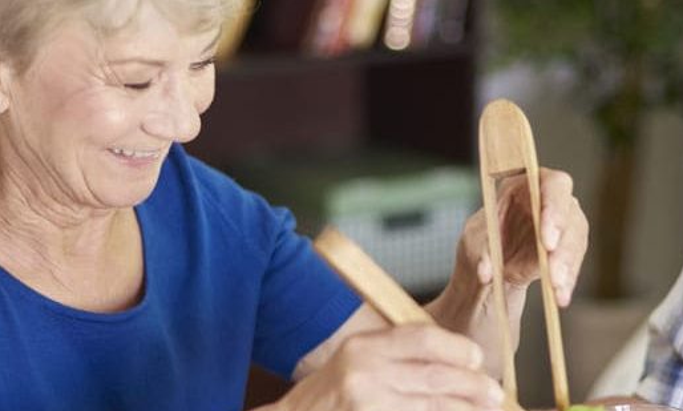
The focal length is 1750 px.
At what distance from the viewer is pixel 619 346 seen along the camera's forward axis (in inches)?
168

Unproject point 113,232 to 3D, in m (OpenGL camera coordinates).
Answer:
(-0.24, -0.03, -1.85)

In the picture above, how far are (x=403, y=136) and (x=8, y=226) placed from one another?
2.55m

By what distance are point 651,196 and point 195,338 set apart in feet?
9.54

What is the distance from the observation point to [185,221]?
1.92 metres

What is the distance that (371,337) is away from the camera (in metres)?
1.31

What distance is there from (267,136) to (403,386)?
115 inches

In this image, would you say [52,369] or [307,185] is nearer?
[52,369]

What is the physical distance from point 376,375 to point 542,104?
3290 millimetres

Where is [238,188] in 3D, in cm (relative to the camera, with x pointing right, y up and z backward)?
(-12, 2, -200)

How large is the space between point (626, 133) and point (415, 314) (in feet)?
9.51

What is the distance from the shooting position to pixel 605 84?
4433 millimetres

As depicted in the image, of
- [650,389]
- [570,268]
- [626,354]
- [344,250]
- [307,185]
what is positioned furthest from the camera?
[307,185]

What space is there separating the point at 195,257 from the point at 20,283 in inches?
9.1

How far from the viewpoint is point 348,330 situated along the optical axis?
6.51 ft

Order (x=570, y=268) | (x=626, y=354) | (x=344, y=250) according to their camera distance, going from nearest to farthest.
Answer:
(x=344, y=250), (x=570, y=268), (x=626, y=354)

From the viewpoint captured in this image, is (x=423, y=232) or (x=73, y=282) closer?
(x=73, y=282)

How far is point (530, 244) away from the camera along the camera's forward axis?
1758 mm

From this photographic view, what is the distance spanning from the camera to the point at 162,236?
189 cm

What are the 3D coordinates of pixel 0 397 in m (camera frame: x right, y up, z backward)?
(-0.33, -0.18, -1.72)

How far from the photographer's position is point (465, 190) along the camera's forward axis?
13.0 feet

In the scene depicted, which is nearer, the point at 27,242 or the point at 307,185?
the point at 27,242

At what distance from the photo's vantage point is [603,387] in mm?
2520
